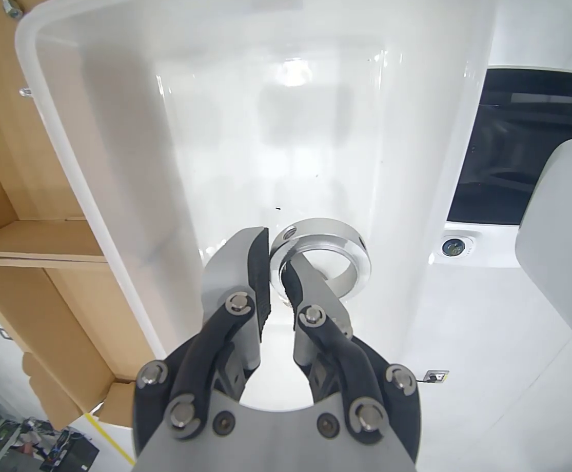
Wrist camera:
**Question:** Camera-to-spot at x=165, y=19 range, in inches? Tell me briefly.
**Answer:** The camera is 6.6 inches from the spot at x=165, y=19.

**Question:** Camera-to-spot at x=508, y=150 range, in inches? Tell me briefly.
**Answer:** The camera is 20.7 inches from the spot at x=508, y=150.

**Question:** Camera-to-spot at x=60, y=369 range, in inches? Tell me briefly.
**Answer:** The camera is 12.3 inches from the spot at x=60, y=369.

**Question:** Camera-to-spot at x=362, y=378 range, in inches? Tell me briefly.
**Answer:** The camera is 2.7 inches from the spot at x=362, y=378.

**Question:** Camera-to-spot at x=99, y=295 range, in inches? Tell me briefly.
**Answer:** The camera is 11.8 inches from the spot at x=99, y=295.

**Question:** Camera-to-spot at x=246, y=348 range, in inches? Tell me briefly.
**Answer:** The camera is 3.5 inches from the spot at x=246, y=348.

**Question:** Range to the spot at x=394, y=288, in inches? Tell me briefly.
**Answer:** About 10.2 inches from the camera.

